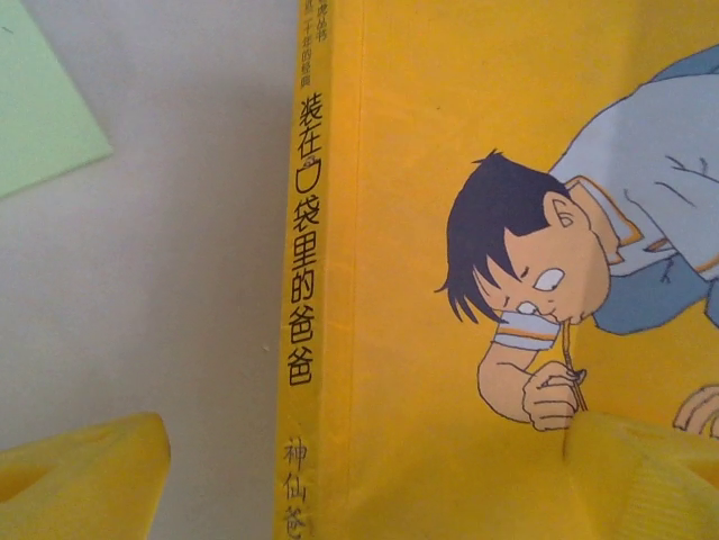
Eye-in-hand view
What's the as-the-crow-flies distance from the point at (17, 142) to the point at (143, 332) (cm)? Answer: 5.4 centimetres
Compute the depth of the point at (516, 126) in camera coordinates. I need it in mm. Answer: 94 millimetres
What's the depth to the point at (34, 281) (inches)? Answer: 4.1 inches
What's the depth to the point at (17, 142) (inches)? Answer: 4.0 inches
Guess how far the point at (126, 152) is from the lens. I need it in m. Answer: 0.118 metres
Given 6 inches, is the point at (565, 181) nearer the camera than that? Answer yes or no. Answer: yes
